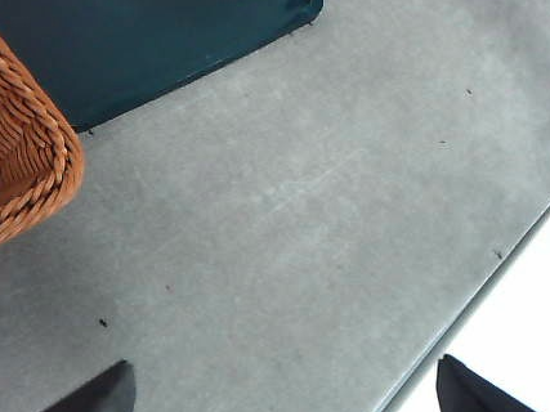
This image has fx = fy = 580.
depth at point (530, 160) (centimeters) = 54.7
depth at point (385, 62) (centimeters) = 51.8
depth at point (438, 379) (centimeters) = 11.8
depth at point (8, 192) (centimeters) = 30.6
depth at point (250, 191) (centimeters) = 40.8
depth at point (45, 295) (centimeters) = 32.6
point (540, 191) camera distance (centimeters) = 53.6
